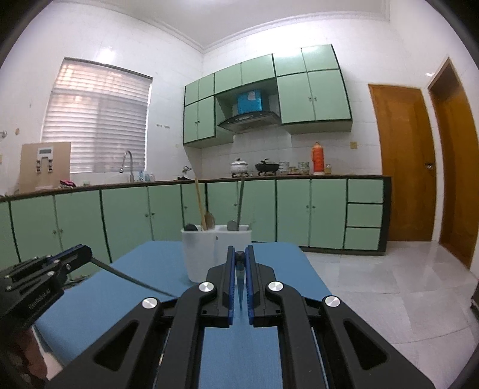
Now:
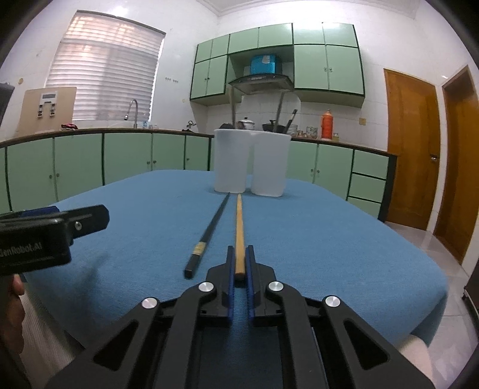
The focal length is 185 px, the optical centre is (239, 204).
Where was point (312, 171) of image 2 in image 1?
[308, 207]
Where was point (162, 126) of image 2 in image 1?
[158, 175]
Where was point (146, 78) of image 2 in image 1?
[138, 126]
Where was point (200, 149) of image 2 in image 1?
[196, 195]
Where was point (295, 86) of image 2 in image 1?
[282, 121]
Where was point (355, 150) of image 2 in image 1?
[348, 180]
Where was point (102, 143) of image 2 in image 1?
[100, 199]
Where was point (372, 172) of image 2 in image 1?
[368, 198]
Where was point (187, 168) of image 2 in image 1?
[186, 219]
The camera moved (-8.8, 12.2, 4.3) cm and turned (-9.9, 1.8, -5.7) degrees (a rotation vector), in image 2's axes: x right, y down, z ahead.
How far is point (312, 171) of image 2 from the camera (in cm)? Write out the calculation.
Match in image 1: (308, 207)
Lens distortion: too large to triangulate
Depth ≈ 169.9 cm
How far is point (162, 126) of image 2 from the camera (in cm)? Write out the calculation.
Match in image 1: (158, 175)
Lens distortion: too large to triangulate
Depth ≈ 211.0 cm
